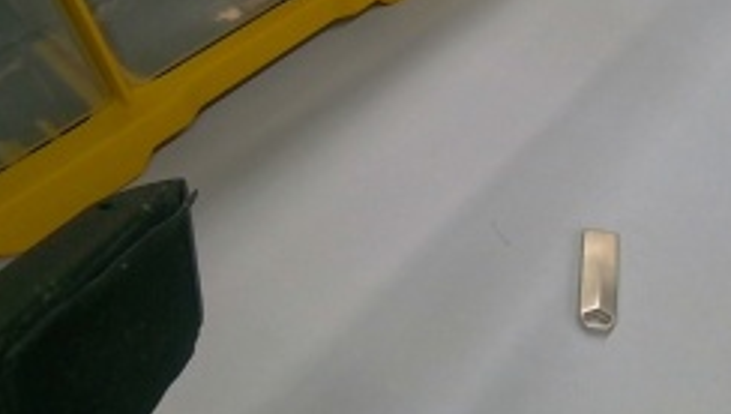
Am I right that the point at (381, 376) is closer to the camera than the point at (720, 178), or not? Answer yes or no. Yes.
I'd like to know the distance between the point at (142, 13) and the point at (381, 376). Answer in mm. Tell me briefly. Estimated: 152mm.
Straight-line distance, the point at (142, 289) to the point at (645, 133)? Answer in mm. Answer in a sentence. That's roughly 222mm.
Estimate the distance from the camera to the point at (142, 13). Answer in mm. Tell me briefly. Approximately 239mm.
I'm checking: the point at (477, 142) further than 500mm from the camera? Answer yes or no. No.
